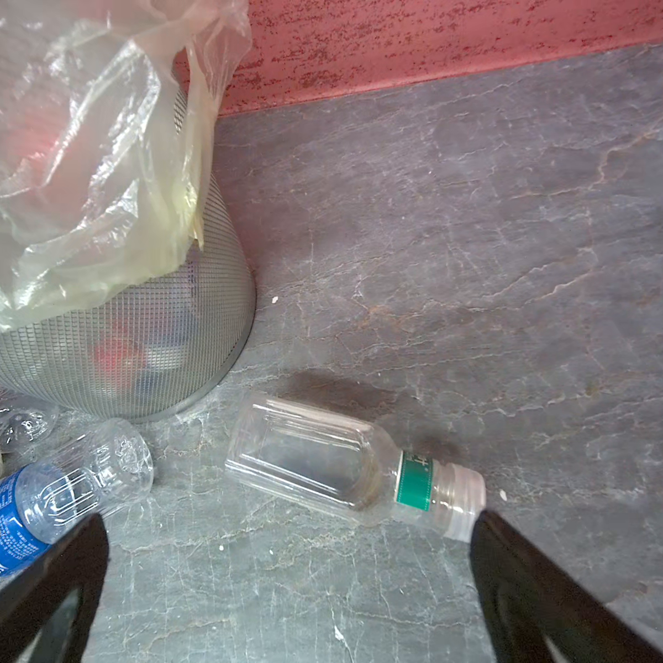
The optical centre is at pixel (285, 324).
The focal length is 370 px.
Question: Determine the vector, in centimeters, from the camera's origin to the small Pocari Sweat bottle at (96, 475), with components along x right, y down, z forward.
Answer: (-14.7, 11.3, 29.4)

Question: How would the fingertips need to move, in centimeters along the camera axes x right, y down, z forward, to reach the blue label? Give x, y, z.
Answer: (-19.5, 9.5, 16.3)

